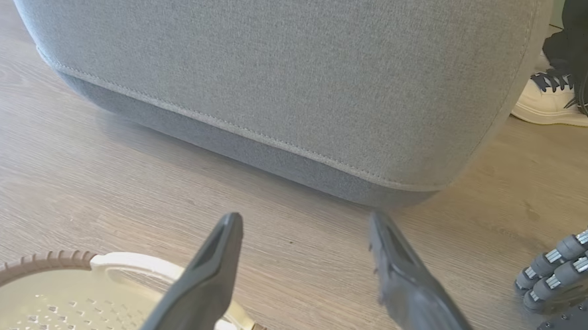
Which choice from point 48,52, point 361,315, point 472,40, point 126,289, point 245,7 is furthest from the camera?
point 48,52

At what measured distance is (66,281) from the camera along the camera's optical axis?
0.707 ft

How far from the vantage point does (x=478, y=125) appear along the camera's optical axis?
0.291 metres

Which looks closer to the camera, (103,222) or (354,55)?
(354,55)

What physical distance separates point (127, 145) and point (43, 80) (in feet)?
0.769

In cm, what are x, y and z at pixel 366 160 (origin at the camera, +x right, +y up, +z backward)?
(7.5, 0.5, -33.9)

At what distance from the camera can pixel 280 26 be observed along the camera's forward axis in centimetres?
28.2

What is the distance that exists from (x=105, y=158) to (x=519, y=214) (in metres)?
0.647

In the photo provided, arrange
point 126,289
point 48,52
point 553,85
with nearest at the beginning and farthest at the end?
1. point 126,289
2. point 48,52
3. point 553,85

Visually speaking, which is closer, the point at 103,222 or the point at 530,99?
the point at 103,222

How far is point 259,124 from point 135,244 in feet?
0.665

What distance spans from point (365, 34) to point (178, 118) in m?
0.252

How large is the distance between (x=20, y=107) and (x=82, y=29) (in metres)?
0.262

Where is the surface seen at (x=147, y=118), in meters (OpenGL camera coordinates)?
(-0.192, 0.060, -0.440)

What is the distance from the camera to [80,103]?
55.1 cm

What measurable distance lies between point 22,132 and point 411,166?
541 millimetres

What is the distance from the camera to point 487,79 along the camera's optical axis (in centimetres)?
26.2

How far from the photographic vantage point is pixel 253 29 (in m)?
0.293

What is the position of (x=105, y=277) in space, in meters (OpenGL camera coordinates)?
(-0.121, -0.073, -0.210)

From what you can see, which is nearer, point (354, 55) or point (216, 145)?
point (354, 55)

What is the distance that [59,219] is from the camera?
395mm

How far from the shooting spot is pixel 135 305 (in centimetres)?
22.5

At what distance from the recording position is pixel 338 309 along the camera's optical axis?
1.173ft
